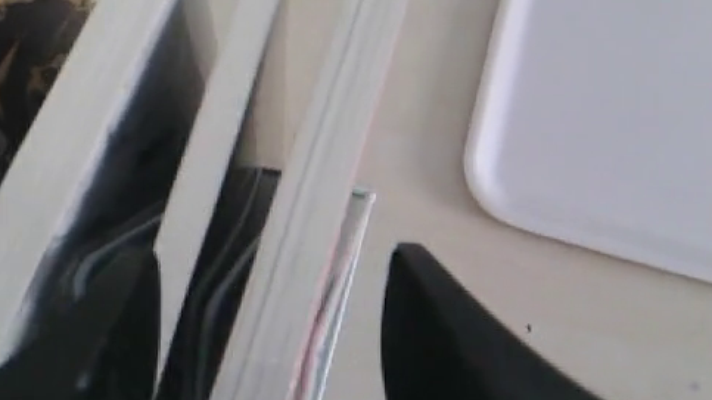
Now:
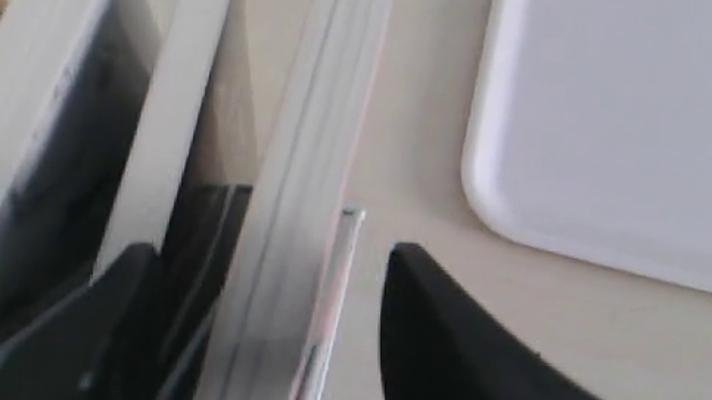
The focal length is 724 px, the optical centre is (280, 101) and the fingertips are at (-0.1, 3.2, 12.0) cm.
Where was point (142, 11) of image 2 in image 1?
[202, 4]
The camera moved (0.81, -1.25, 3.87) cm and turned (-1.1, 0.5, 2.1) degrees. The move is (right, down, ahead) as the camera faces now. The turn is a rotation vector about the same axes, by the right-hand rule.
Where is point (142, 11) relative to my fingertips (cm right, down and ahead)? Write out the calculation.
Same point in image 1: (202, 4)
Lens distortion: small
With the camera's turn undone = (202, 4) rotated by (1.1, -0.5, -2.1) degrees = (192, -7)
Disparity in x = 192 − 142 = 50 px
Pixels from centre = 192 − 280 = -88 px
Depth = (focal length × move right − pixels from centre × move ahead) ÷ disparity = (724 × 0.81 − (-88) × 3.87) ÷ 50 = (586.44 − (-340.56)) ÷ 50 = 927 ÷ 50 = 18.5 cm
Right of the camera = (x − centre x) × depth ÷ focal length = (142 − 280) × 18.5 ÷ 724 = -3.5 cm
Down from the camera = (y − centre y) × depth ÷ focal length = (11 − 101) × 18.5 ÷ 724 = -2.3 cm
From the fingertips = (right, down, depth) − fingertips = (-3.5, -2.3, 18.5) − (-0.1, 3.2, 12.0) = (-3.4, -5.5, 6.5) cm
Between the fingers? no
